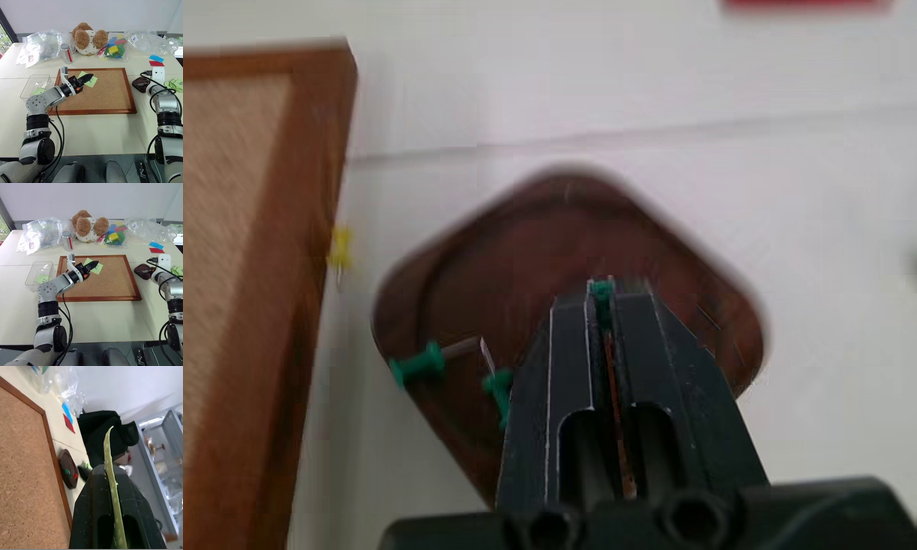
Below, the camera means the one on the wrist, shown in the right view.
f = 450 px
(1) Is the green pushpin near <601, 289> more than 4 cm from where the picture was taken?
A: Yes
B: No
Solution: A
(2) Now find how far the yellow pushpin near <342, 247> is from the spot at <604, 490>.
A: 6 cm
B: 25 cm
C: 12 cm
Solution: C
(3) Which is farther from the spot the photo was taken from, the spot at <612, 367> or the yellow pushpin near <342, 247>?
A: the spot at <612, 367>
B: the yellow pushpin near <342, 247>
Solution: B
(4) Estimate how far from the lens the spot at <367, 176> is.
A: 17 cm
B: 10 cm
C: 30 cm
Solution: A
